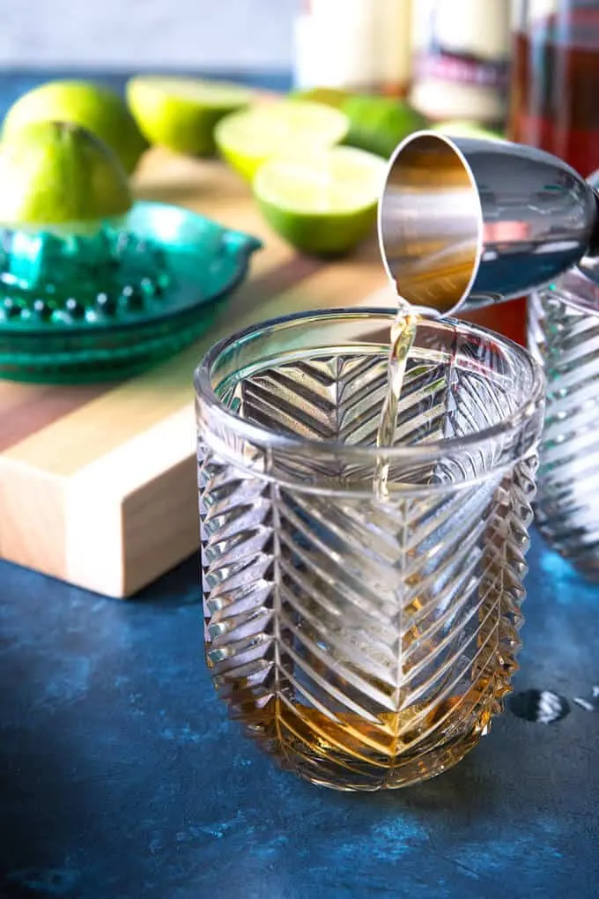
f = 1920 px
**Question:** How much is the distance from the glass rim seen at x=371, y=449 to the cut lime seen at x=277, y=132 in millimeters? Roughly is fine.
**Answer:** about 445 mm

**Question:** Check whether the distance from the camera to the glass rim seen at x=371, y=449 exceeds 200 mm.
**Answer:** yep

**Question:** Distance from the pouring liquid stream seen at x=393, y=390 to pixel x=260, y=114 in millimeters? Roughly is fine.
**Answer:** about 416 mm

